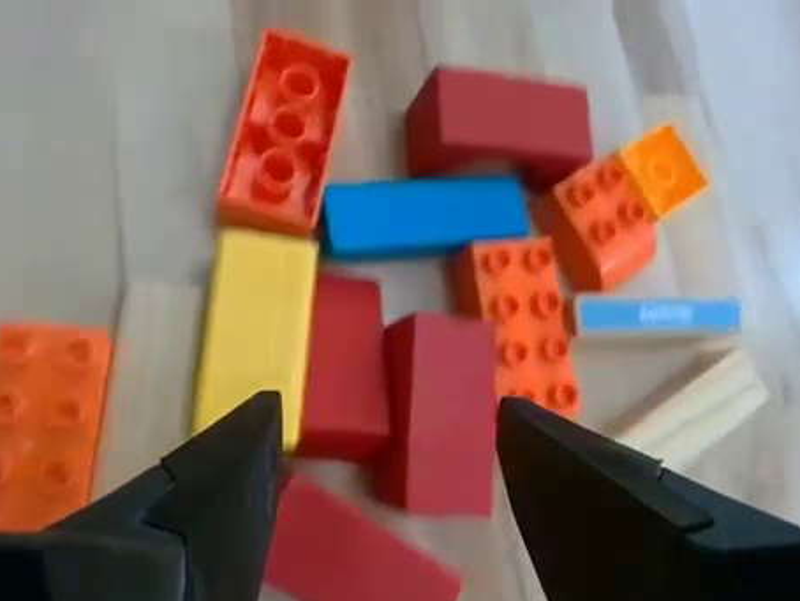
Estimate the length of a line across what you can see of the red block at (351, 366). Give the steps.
Physical size ≈ 6.0 cm
Edge pixels: (340, 456), (362, 278)
Size in the image = √((362 − 340)² + (456 − 278)²) = 179 px
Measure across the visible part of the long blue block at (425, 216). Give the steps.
Physical size ≈ 2.6 cm
Edge pixels: (424, 181), (428, 255)
Size in the image = √((428 − 424)² + (255 − 181)²) = 74 px
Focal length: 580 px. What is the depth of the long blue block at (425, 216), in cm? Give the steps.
Distance = focal length × physical size ÷ size in the image = 580 × 2.6 ÷ 74 = 20.4 cm
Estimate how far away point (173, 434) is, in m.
0.166
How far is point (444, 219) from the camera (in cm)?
20.1
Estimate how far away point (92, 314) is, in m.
0.181
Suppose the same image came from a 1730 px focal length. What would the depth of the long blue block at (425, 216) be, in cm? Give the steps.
Distance = focal length × physical size ÷ size in the image = 1730 × 2.6 ÷ 74 = 60.8 cm
